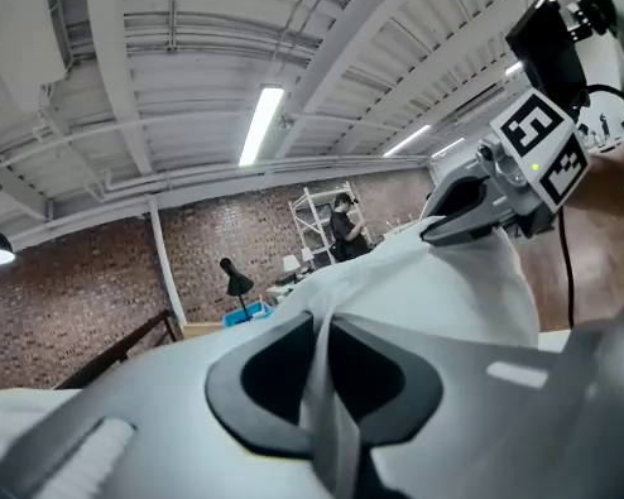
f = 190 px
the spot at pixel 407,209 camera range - 5.15 metres
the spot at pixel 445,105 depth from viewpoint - 2.90 metres
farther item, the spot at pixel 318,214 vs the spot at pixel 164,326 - the spot at pixel 318,214
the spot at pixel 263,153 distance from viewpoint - 2.93 metres
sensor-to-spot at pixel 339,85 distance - 1.98 metres
